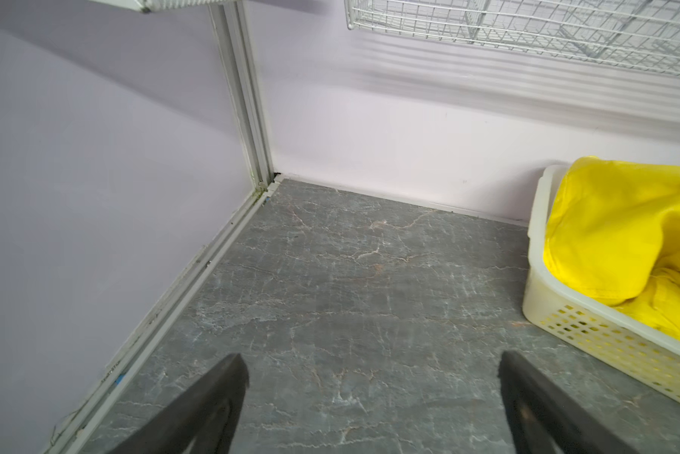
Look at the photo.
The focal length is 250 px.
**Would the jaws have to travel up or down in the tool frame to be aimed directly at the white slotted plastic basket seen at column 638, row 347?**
To aim directly at the white slotted plastic basket seen at column 638, row 347, the end effector must shift, in its own frame, down.

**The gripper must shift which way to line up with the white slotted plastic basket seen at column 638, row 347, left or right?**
For the white slotted plastic basket seen at column 638, row 347, it's right.

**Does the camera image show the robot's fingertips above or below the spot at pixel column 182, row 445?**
The robot's fingertips appear above the spot at pixel column 182, row 445 in the camera image.

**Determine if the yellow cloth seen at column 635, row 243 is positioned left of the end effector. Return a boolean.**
false

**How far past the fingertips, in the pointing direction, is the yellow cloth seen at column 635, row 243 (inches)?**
It's 6.6 inches.

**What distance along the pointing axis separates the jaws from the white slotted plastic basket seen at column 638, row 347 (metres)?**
The white slotted plastic basket seen at column 638, row 347: 0.105 metres.

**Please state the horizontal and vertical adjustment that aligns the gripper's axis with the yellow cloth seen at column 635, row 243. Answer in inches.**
The alignment correction needed for the yellow cloth seen at column 635, row 243 in the gripper frame is 11.3 inches right and 2.0 inches down.

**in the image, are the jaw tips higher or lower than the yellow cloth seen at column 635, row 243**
The jaw tips are lower in the image.

